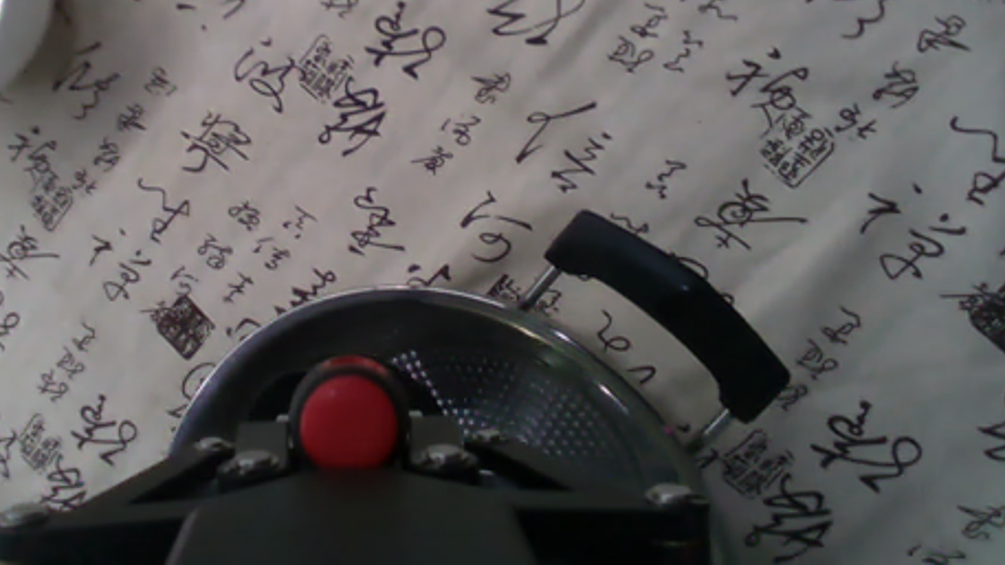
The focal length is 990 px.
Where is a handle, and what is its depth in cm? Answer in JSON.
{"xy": [594, 249], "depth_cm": 40.9}
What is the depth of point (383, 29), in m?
0.552
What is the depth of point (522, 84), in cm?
52.5
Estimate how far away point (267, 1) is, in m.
0.575
